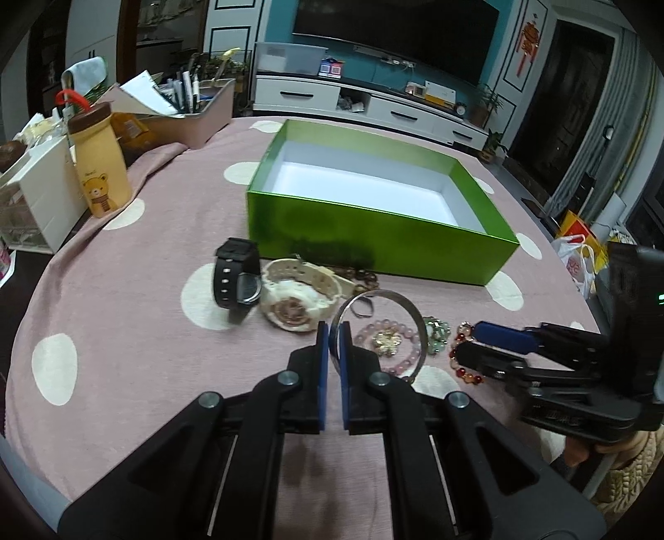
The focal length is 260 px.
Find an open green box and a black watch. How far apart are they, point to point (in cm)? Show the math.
Open green box: pixel (374, 237), depth ≈ 21.7 cm
Black watch: pixel (237, 283), depth ≈ 15.1 cm
Difference in the image plane ≈ 10.1 cm
Depth difference = 21.7 − 15.1 = 6.6 cm
Straight-line distance = √(difference in the image plane² + depth difference²) = √(10.1² + 6.6²) = 12.1 cm
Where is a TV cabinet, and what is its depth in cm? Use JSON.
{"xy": [365, 108], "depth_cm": 168.5}
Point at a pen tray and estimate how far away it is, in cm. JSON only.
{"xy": [195, 112], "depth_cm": 34.6}
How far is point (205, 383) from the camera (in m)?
0.151
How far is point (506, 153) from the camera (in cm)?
227.5
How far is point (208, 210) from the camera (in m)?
0.270
